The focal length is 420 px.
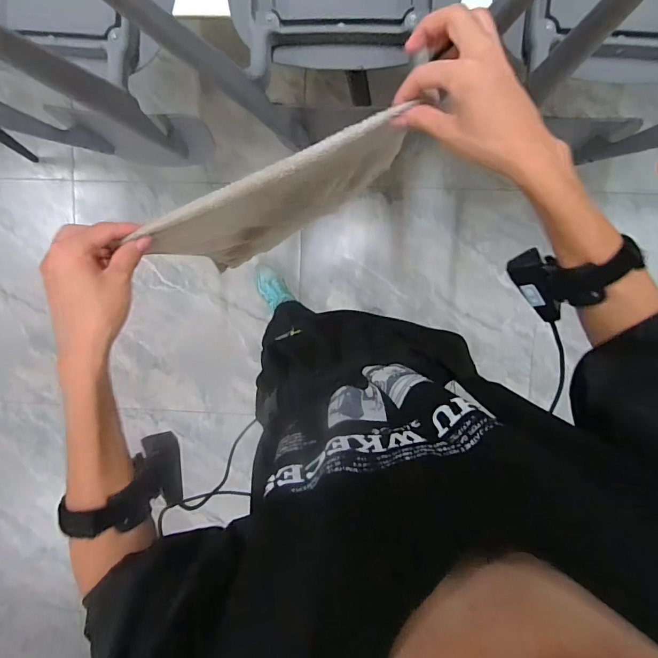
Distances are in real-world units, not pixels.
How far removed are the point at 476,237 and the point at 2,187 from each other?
166.8 cm

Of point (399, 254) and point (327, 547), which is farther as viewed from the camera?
point (399, 254)

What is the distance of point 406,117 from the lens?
369 mm

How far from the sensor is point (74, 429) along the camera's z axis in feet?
1.129

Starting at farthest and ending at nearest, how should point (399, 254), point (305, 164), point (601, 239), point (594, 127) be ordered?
point (399, 254), point (594, 127), point (305, 164), point (601, 239)

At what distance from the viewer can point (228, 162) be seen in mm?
1406

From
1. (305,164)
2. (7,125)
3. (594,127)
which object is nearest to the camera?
(305,164)

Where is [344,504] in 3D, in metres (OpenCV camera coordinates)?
(0.011, 0.128, 0.308)

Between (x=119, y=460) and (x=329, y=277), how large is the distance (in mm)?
1146

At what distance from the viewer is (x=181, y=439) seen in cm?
151.8

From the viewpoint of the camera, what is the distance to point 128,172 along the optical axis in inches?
56.73

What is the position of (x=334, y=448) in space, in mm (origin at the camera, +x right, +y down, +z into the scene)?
(4, 95, 336)

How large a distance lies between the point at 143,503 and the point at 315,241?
118.0cm

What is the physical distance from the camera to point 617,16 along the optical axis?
1.169 feet

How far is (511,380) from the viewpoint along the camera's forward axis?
1.491 metres

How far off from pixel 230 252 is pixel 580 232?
1.455ft

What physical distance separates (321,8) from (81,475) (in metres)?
0.740

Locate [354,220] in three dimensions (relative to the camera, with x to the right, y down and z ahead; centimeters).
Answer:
(8.7, -37.0, 145.2)

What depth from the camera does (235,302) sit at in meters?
1.449

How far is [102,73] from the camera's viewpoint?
66.4 cm

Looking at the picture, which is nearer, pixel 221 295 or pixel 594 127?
pixel 594 127

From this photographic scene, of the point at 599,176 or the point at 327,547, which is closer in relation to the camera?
the point at 327,547

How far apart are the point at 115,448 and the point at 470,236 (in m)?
1.330
